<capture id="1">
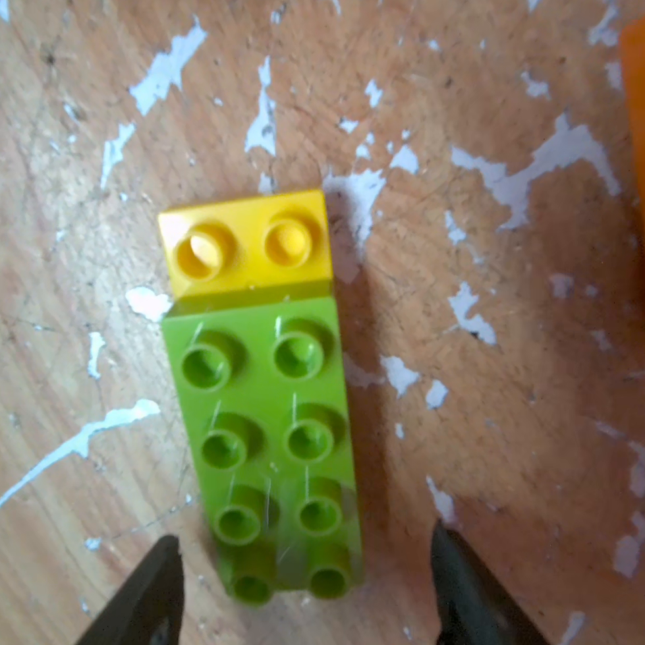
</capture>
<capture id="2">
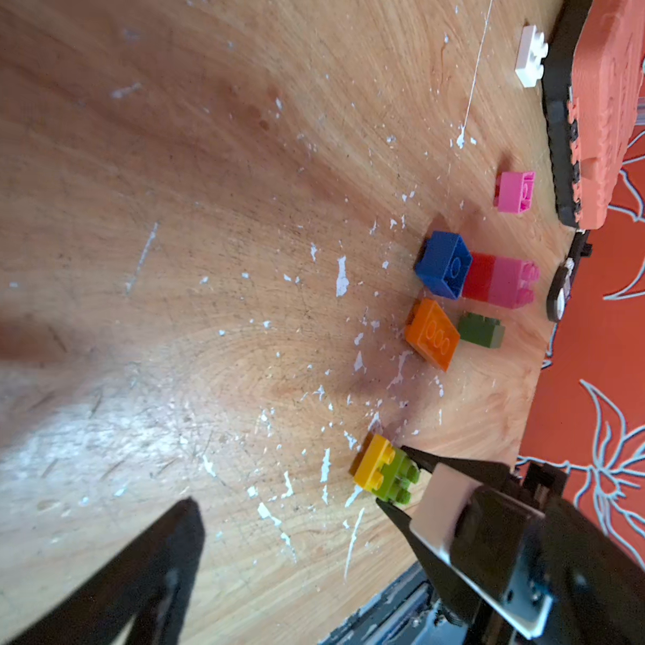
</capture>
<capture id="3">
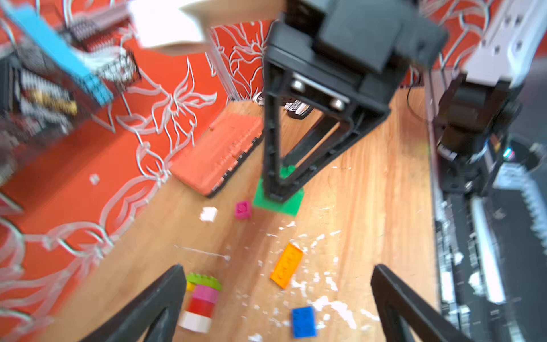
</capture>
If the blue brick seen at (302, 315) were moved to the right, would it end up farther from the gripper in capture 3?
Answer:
yes
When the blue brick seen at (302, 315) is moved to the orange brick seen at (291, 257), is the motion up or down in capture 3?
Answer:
up
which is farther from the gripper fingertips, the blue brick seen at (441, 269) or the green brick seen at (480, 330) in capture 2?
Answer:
green brick
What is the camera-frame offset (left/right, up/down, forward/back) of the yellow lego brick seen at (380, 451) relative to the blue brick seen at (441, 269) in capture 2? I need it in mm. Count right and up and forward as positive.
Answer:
-38, -109, 8
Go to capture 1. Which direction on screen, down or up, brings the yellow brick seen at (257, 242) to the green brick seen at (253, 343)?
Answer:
down
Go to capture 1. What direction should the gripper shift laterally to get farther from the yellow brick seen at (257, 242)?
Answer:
right
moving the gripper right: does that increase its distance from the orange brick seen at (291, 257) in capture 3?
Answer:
no
